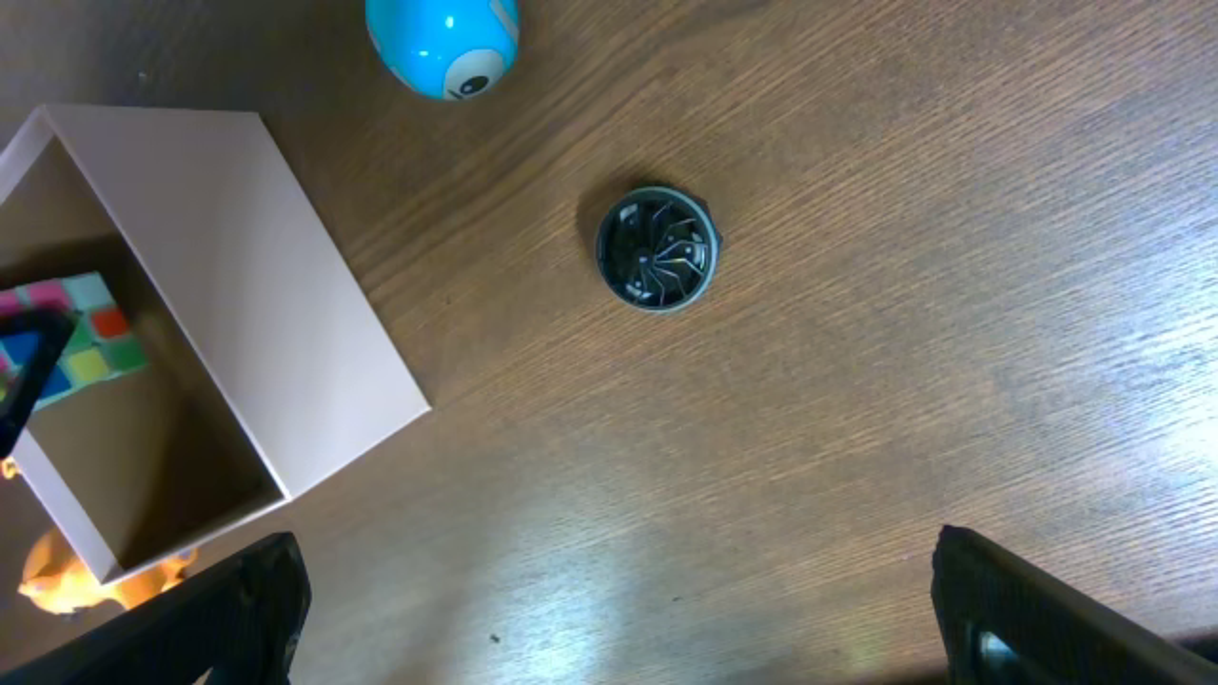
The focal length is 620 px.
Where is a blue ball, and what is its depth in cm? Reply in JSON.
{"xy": [442, 39], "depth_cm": 23.0}
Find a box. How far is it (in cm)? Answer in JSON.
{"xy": [155, 198], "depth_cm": 26.3}
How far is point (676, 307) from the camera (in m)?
0.263
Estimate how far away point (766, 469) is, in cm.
29.5
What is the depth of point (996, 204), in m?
0.231
